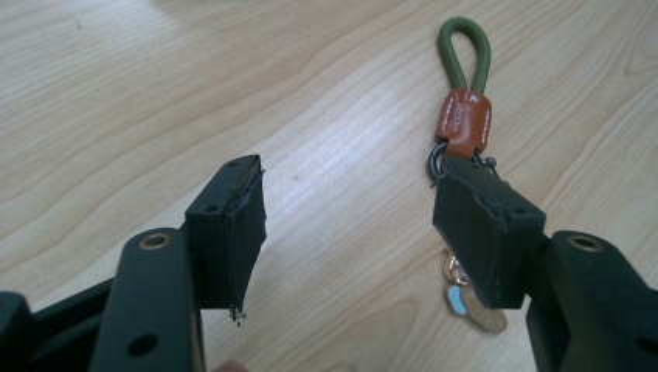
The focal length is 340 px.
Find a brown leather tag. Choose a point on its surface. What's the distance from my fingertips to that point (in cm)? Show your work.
Where the fingertips would meet: at (344, 171), depth ≈ 10.8 cm
Brown leather tag: at (464, 120), depth ≈ 17.2 cm
Ahead = object depth − fingertip depth = 17.2 − 10.8 = 6.4 cm
Right of the fingertips ≈ 6.5 cm
Down from the fingertips ≈ -2.9 cm
Distance = √(ahead² + right² + down²) = √(6.4² + 6.5² + (-2.9)²) = 9.6 cm
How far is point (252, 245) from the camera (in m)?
0.09
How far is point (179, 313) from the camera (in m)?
0.06
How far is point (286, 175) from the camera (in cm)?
15.8
